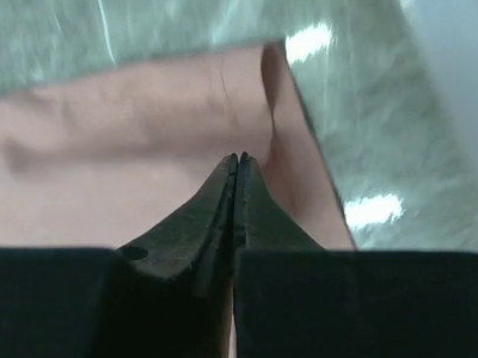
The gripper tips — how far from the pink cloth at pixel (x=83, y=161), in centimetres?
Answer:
From the end effector fingertips to the pink cloth at pixel (x=83, y=161) it is 15.0cm.
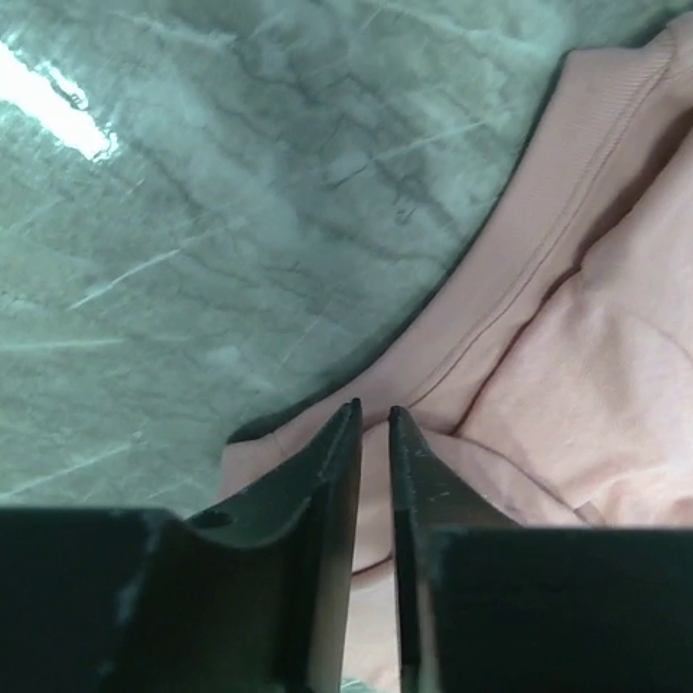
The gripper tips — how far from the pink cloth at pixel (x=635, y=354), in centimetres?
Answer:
From the end effector fingertips to the pink cloth at pixel (x=635, y=354) it is 9.4cm.
